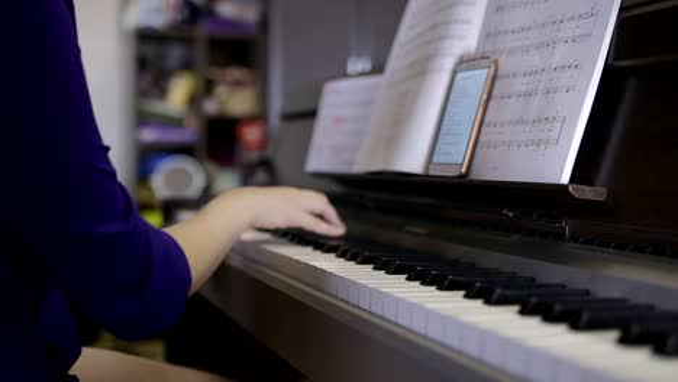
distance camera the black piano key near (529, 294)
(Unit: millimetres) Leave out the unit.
949
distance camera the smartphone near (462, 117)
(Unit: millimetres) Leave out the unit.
1233
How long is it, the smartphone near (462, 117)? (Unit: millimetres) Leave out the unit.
130
